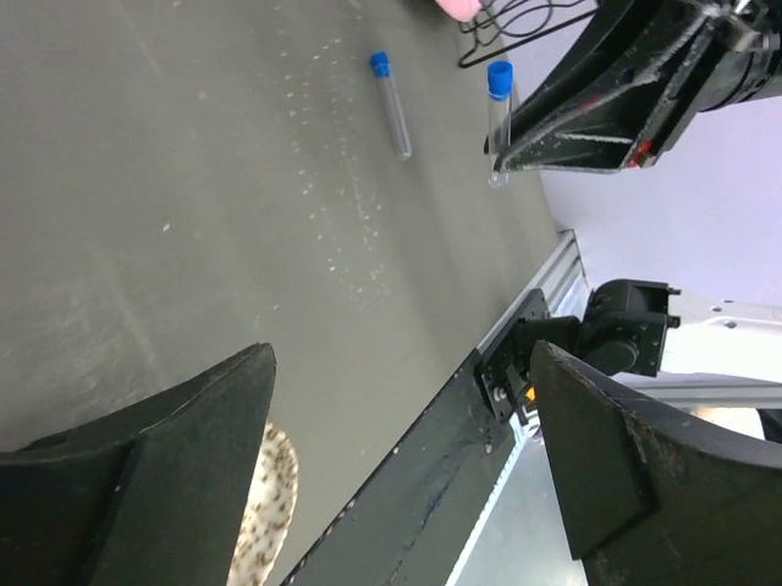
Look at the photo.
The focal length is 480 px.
how far the round speckled plate at pixel x=270, y=507 from gripper fingers
Report lengths in meters. Just the number.
0.142
